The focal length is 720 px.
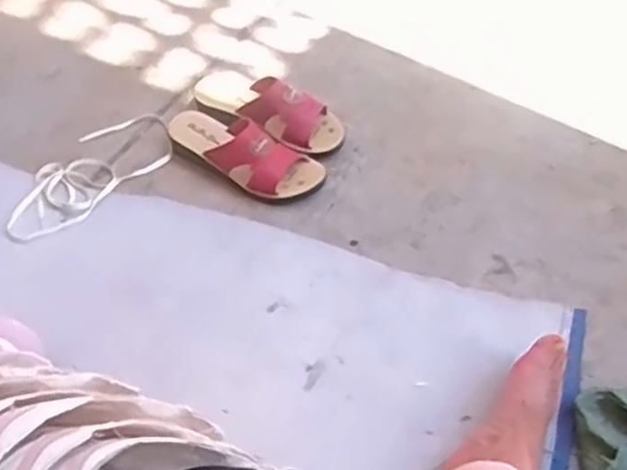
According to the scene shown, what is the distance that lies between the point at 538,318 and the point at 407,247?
183 mm

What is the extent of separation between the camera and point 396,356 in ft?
2.709

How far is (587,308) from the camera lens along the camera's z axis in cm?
86.6

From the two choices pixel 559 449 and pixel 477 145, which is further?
pixel 477 145

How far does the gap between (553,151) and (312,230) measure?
368 millimetres

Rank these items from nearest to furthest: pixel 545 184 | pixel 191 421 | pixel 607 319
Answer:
1. pixel 191 421
2. pixel 607 319
3. pixel 545 184

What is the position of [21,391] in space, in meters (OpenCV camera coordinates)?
(-0.222, 0.119, 0.551)

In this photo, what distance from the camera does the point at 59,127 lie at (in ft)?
3.409

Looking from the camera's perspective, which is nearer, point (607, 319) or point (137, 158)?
point (607, 319)

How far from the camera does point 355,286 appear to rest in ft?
2.854

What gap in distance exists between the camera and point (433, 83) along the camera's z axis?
1.102m

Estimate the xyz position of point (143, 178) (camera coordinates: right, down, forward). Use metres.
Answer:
(-0.230, -0.077, 0.981)

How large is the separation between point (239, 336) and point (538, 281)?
1.226 feet

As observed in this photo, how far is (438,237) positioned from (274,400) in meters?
0.306

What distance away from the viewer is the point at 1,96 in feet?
3.473

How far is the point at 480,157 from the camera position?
1.009 m

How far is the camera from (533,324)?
2.798ft

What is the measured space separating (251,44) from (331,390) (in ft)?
1.948

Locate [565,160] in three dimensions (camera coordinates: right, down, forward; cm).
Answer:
(35.4, -10.5, 100.9)

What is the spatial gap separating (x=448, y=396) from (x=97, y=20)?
2.676ft

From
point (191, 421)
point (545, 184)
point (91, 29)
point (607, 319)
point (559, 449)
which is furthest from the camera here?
point (91, 29)

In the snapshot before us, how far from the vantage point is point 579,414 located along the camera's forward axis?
0.779 m
